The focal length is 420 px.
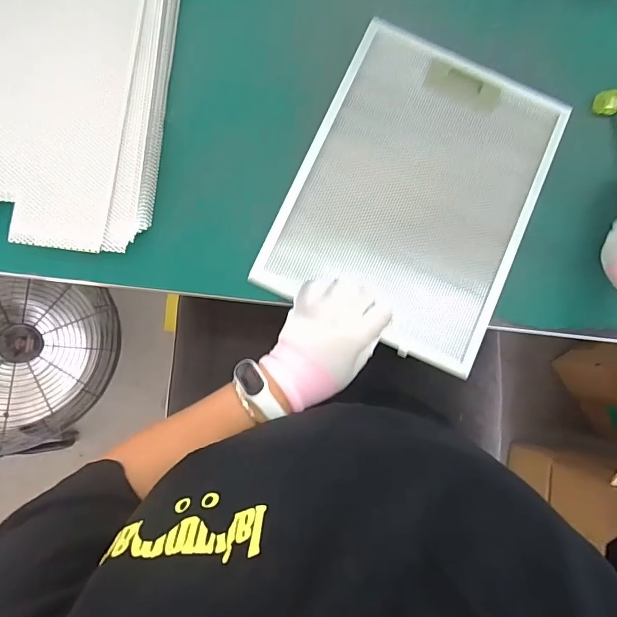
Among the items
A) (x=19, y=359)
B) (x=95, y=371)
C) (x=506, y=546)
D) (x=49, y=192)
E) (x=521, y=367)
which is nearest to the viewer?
(x=506, y=546)

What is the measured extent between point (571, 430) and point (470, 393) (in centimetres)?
64.9

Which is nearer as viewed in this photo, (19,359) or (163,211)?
(163,211)

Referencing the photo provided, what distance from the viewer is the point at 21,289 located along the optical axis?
86.2 centimetres

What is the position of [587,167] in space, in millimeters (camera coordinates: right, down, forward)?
(341, -172, 514)

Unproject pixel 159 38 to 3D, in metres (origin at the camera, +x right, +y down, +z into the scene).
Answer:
(-0.161, -0.292, 0.454)

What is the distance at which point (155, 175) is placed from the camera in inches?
18.18

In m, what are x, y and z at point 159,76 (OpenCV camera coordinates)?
(-0.162, -0.252, 0.457)

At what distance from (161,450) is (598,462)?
960mm

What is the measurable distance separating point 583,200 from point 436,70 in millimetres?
240

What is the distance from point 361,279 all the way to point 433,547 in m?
0.252

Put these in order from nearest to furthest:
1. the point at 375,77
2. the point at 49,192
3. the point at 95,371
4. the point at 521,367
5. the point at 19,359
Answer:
the point at 49,192 → the point at 375,77 → the point at 19,359 → the point at 95,371 → the point at 521,367

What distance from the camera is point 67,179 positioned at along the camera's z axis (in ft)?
1.400

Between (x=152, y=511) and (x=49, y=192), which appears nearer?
(x=152, y=511)

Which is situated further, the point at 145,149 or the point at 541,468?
the point at 541,468

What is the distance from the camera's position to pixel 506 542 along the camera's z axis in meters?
0.256

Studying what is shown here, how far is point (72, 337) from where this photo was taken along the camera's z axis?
37.44 inches

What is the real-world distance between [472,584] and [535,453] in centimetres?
100.7

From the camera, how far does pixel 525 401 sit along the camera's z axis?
1.202 meters

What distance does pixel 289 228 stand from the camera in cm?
45.8

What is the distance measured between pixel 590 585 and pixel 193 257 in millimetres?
418

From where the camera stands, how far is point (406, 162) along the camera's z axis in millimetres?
478

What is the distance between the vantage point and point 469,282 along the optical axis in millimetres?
466
